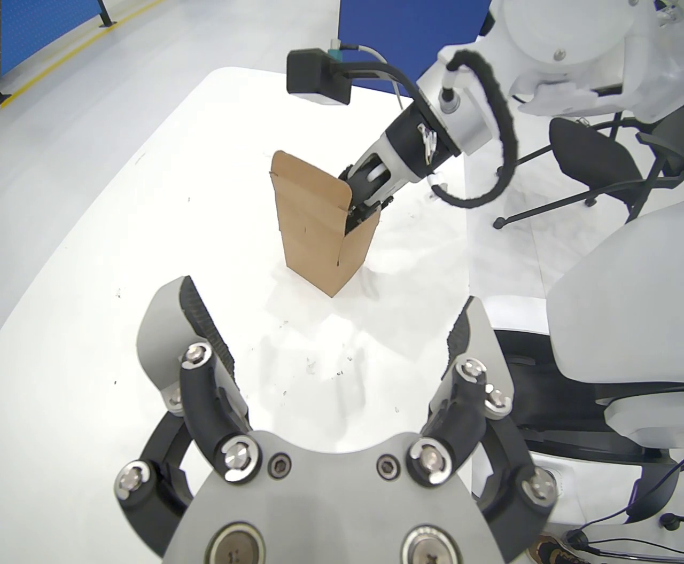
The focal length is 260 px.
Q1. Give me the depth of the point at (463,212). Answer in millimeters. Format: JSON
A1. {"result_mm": 430}

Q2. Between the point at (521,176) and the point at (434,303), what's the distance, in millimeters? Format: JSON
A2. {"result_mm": 1729}

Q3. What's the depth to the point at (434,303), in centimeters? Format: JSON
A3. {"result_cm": 35.0}

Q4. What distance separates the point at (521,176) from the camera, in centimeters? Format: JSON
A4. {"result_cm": 153.3}

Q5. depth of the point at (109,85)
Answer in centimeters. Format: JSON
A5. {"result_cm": 171.7}

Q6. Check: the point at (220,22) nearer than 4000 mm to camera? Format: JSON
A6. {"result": true}

